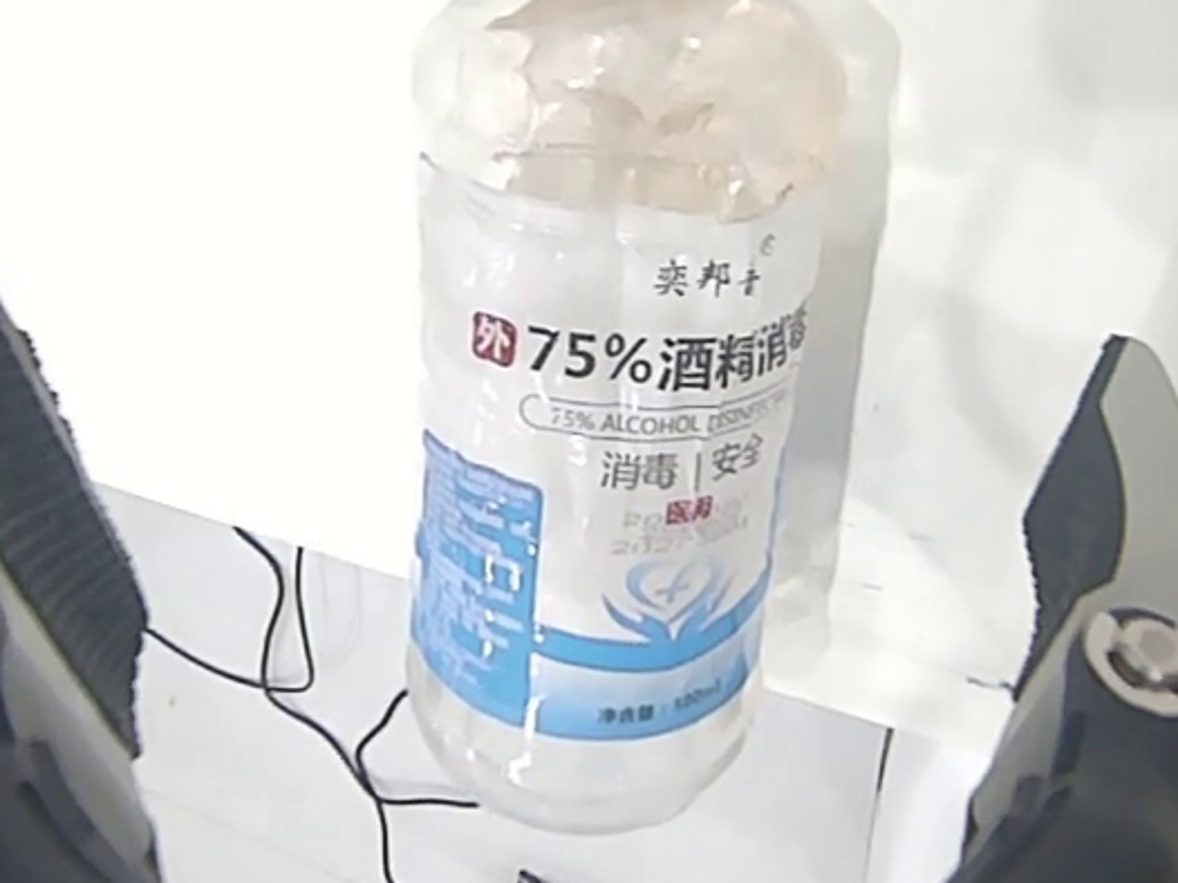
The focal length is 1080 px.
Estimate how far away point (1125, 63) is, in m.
0.164
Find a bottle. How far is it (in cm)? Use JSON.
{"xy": [625, 99], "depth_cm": 14.8}
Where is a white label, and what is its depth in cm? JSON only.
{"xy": [605, 361], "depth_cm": 15.2}
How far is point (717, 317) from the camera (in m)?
0.152
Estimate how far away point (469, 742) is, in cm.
18.3
